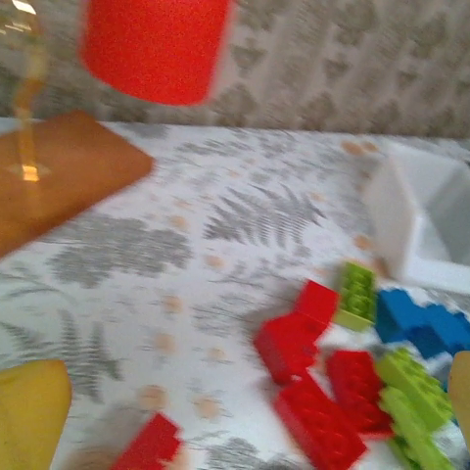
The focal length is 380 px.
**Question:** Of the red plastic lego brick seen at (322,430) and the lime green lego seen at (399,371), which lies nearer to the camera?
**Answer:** The red plastic lego brick

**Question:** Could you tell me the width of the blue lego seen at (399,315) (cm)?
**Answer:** 4.2 cm

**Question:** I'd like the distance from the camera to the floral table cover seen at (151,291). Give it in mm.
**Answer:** 319 mm

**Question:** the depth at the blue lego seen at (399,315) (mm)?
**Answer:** 334 mm

